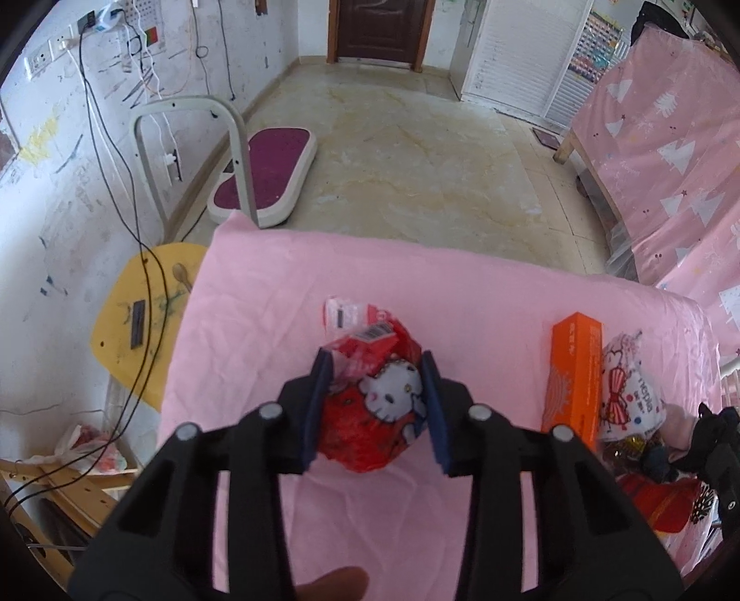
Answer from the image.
Q: I need the actual distance from the red cartoon wrapper located at (375, 412) to the point at (480, 147), not the on-screen one.
1: 1.801 meters 2: 2.531 meters
A: 1: 1.801 meters
Q: What depth does the camera see the red cartoon wrapper located at (375, 412) at?
1: 0.043 meters 2: 0.092 meters
A: 2: 0.092 meters
Q: In this picture, how far from the camera is the orange box located at (574, 379)?
1: 0.051 meters 2: 0.111 meters
A: 2: 0.111 meters
Q: Find the distance between the pink tablecloth located at (463, 296) and the camera.
1: 0.206 meters 2: 0.147 meters
A: 2: 0.147 meters
Q: Let me know the depth of the point at (193, 368).
1: 0.073 meters 2: 0.116 meters 3: 0.186 meters
A: 2: 0.116 meters
Q: whats closer to the camera the point at (480, 147) or the yellow stool located at (139, 315)
1: the yellow stool located at (139, 315) 2: the point at (480, 147)
A: 1: the yellow stool located at (139, 315)
Q: what is distance of the point at (375, 78) to the camera
1: 2.636 meters 2: 1.855 meters
A: 2: 1.855 meters
